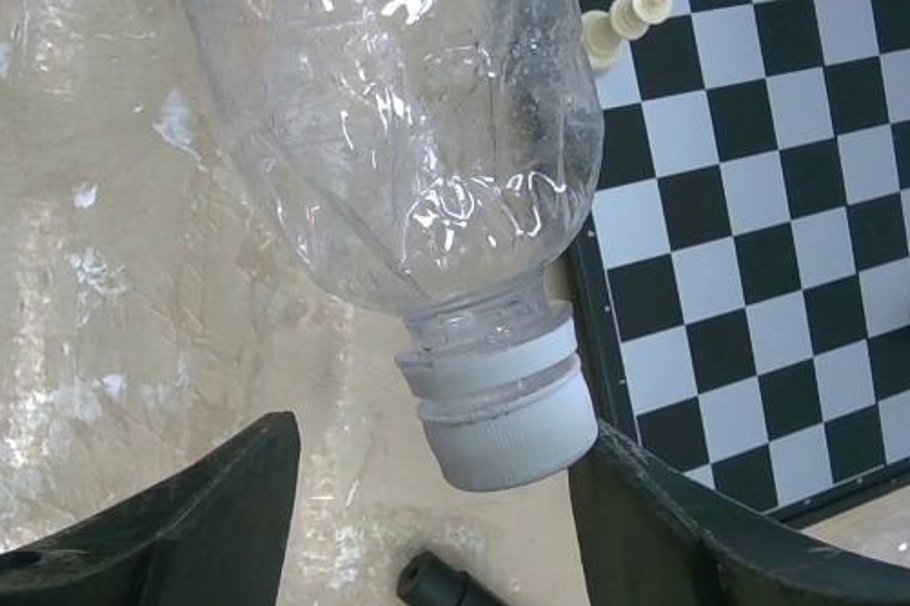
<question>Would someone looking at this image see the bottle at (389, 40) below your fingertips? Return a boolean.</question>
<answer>False.</answer>
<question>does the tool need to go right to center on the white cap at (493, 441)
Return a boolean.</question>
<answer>true</answer>
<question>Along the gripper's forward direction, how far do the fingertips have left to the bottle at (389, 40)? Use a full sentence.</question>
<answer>To be level with the bottle at (389, 40), the gripper must still advance 13 mm.</answer>
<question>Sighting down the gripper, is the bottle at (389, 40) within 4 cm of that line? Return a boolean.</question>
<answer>false</answer>
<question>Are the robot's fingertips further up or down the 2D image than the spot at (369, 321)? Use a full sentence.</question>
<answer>The robot's fingertips are further down in the 2D image.</answer>
